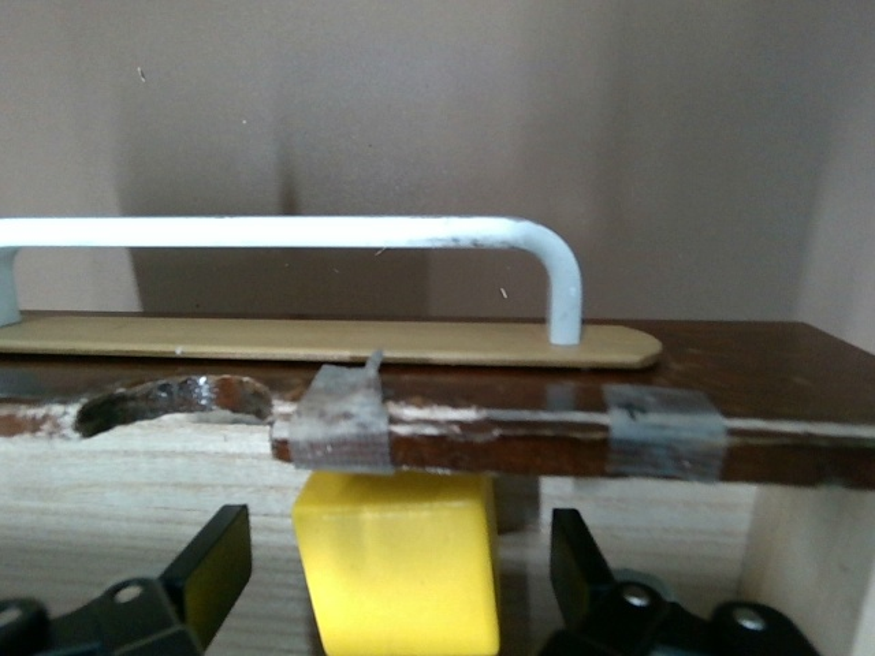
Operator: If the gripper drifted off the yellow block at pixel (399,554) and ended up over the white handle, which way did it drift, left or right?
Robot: left
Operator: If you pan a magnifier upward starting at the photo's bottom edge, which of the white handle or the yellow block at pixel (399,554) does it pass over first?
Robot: the yellow block
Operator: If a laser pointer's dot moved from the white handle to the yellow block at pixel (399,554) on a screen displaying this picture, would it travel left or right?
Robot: right
